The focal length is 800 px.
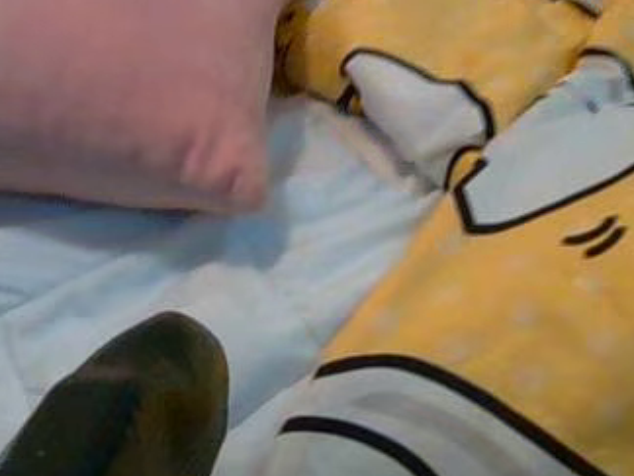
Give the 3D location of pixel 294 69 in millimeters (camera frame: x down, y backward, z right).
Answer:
(-102, -497, -13)

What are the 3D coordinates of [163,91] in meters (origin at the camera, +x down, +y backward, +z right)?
(-0.061, -0.348, -0.064)

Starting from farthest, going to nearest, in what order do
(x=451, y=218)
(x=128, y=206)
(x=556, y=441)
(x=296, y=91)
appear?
(x=296, y=91) > (x=128, y=206) > (x=451, y=218) > (x=556, y=441)

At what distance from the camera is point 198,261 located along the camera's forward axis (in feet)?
1.222

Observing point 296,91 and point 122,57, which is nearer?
point 122,57

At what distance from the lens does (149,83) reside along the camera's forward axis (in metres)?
0.347

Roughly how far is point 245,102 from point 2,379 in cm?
15.7

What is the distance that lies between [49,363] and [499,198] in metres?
0.202

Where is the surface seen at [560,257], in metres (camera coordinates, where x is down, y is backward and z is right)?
(0.008, -0.300, 0.093)

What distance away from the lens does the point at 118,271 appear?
0.375 meters

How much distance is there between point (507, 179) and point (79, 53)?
186 mm

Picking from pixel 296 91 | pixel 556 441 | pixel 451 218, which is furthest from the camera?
pixel 296 91

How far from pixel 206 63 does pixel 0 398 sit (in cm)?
16.6

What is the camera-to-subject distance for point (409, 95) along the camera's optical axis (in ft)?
1.377

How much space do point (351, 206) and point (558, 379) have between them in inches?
5.91

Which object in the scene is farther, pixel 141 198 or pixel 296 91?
pixel 296 91

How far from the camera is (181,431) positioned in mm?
85

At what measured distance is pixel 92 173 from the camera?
0.357 metres

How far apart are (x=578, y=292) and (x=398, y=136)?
15.8cm

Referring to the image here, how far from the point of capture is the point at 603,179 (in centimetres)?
32.3

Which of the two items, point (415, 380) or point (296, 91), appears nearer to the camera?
point (415, 380)

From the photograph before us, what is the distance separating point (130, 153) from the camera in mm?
346

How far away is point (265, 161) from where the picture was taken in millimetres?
363
